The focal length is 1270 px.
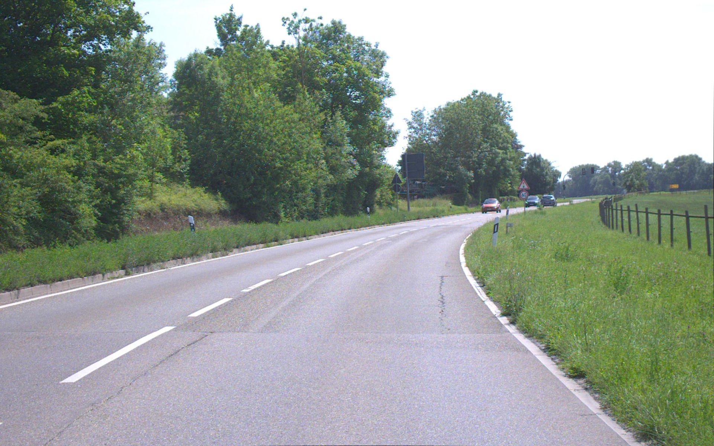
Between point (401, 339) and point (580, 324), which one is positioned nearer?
point (580, 324)

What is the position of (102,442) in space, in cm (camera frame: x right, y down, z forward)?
(-154, 136, 780)

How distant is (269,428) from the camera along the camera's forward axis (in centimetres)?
831

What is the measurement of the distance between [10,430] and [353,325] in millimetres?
7259

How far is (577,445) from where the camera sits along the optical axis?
7.81 m

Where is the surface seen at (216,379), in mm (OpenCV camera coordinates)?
(-1158, 1342, 10695)

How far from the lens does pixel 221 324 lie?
15139 millimetres

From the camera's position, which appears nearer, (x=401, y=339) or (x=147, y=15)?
(x=401, y=339)

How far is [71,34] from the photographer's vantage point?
44503mm

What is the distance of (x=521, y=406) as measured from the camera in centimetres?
926

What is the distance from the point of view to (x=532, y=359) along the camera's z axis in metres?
11.9

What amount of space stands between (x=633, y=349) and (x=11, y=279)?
11.7 meters

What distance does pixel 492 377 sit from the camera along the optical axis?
1075cm

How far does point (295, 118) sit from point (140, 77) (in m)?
22.0

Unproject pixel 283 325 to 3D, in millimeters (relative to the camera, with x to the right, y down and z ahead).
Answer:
(-847, 1260, 15186)

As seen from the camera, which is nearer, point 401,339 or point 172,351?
point 172,351

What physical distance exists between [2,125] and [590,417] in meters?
22.9

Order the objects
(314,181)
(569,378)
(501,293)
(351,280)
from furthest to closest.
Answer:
(314,181) → (351,280) → (501,293) → (569,378)

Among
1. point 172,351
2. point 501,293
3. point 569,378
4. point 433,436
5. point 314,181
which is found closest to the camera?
point 433,436

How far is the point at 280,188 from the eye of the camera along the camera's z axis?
207 feet

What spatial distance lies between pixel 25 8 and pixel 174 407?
36.3m

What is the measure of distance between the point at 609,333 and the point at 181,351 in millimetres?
4120

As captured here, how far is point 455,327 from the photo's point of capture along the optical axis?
15.0 m
